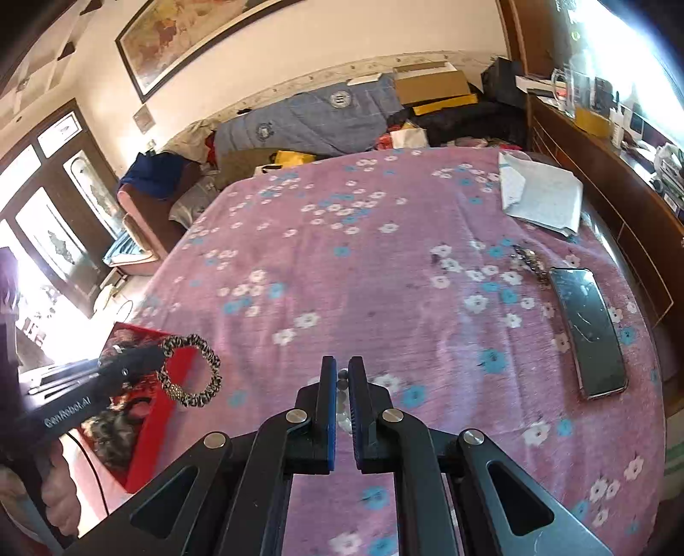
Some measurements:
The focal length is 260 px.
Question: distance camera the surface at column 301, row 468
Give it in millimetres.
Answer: approx. 61 millimetres

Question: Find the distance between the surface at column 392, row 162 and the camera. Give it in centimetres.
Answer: approx. 49.7 centimetres

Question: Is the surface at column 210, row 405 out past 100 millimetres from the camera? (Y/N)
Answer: Y

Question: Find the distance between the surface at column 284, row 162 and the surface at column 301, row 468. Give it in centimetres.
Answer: approx. 160.2 centimetres

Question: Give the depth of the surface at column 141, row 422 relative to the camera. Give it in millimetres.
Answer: approx. 252 millimetres

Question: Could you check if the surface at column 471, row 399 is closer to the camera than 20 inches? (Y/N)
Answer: Y

